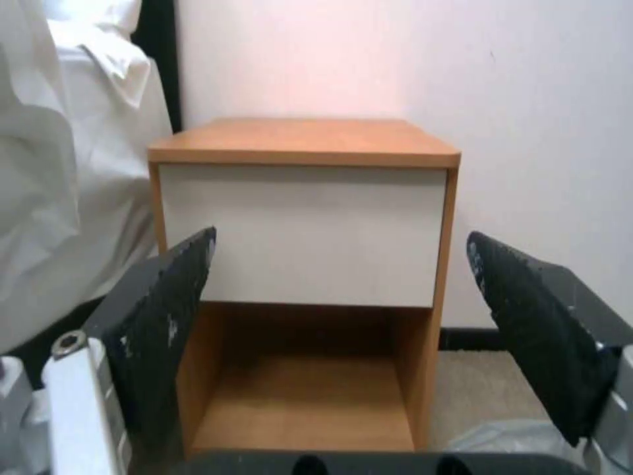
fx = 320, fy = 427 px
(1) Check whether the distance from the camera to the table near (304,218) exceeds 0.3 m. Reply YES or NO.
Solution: YES
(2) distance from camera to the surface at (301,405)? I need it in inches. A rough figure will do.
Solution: 24 in
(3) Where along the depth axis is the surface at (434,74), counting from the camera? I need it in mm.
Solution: 661 mm
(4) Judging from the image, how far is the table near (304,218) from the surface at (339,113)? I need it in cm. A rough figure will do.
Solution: 34 cm
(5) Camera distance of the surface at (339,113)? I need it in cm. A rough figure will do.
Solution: 69 cm
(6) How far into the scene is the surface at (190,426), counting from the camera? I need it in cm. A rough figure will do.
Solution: 53 cm
